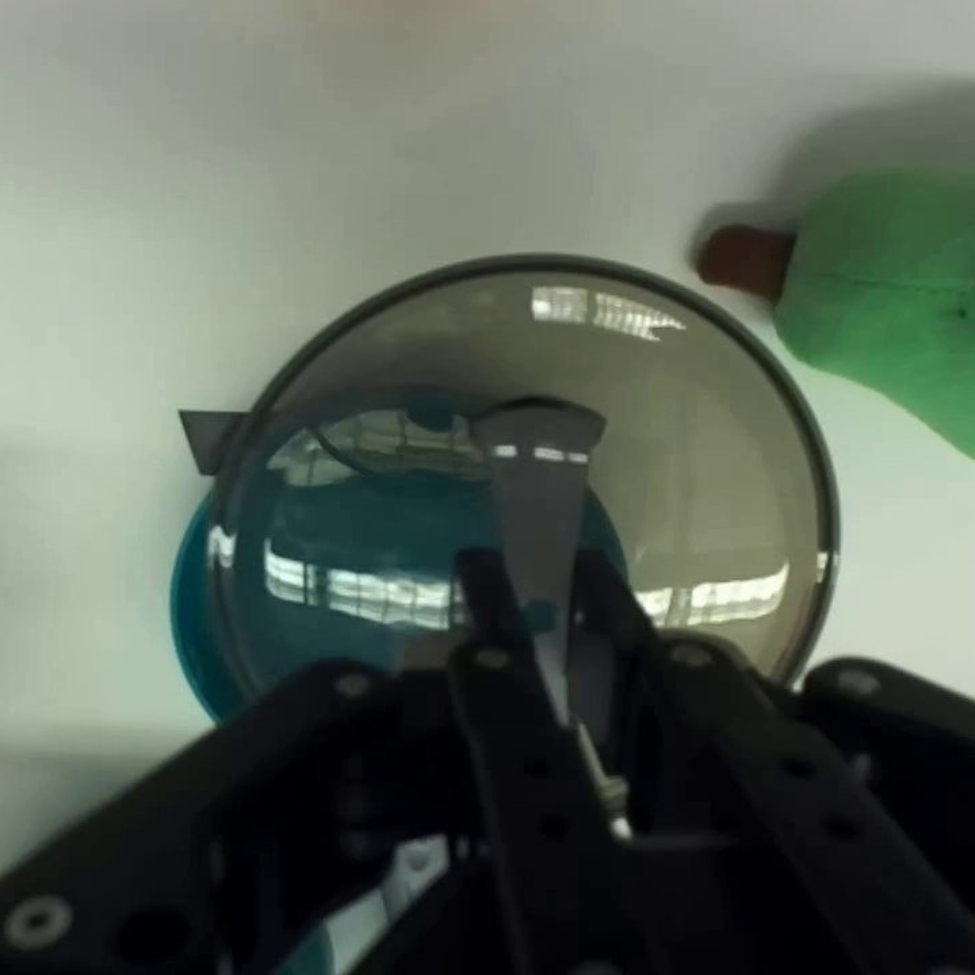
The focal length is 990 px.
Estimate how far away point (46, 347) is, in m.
0.245
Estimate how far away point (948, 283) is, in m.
0.192
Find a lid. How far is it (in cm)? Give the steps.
Pixel: (535, 410)
Endpoints: (217, 481), (826, 464)
Apparent size = √((826 - 217)² + (481 - 464)²) = 609 px
Physical size ≈ 10.7 cm
Distance from the camera = focal length × physical size / apparent size = 990 × 10.7 / 609 = 17.4 cm
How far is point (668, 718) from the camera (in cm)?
11.6
